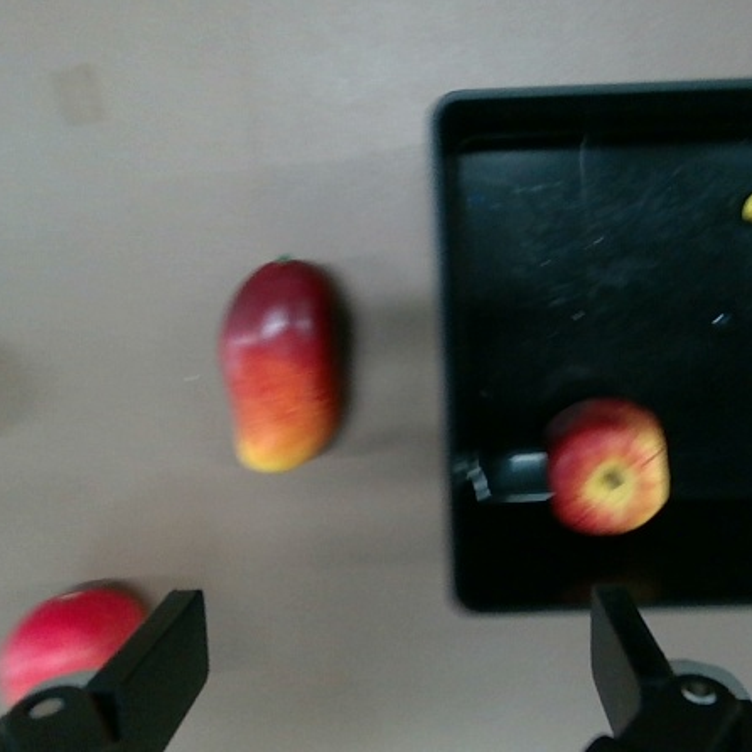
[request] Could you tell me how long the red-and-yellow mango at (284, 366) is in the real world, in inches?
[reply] approximately 4.4 in
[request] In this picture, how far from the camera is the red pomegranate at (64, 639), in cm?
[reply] approximately 38.3 cm
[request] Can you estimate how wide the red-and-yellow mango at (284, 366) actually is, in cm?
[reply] approximately 6.2 cm
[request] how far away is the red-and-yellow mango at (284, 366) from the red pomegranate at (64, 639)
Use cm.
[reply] approximately 22.1 cm
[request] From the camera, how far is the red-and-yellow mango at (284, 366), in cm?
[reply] approximately 33.5 cm
